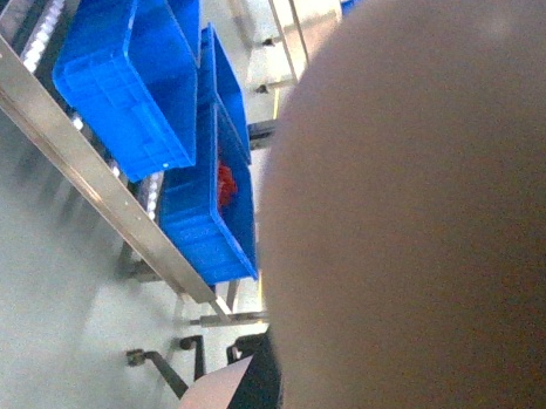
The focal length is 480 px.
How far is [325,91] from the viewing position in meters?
0.061

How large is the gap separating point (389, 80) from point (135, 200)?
3.536 ft

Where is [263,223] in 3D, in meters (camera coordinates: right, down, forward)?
(-0.001, 0.003, 0.067)

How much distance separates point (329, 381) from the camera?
58 mm

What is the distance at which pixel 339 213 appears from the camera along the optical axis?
0.057 metres

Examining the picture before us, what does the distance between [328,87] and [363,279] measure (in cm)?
2.5

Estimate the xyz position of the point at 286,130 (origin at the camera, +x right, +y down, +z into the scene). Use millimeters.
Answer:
(2, -10, 66)

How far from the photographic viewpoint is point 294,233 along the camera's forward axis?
0.202 feet

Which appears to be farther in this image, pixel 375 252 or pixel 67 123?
pixel 67 123

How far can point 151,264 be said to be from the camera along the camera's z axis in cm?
126.4

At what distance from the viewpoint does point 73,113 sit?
994 millimetres

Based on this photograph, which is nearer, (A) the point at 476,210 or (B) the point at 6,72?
(A) the point at 476,210

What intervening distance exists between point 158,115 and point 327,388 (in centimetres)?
97.6

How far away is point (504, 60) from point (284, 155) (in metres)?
0.029

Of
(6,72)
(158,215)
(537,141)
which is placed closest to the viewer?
(537,141)

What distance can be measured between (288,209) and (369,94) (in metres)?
0.018

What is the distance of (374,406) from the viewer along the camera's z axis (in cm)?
5.4

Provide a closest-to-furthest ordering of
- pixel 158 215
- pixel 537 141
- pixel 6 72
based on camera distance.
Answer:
pixel 537 141 < pixel 6 72 < pixel 158 215

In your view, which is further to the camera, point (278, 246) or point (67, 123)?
point (67, 123)

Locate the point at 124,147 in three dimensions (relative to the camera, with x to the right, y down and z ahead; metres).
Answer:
(-0.321, -0.125, 1.036)

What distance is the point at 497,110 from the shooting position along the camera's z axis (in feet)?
0.160

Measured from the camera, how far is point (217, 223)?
3.945 ft
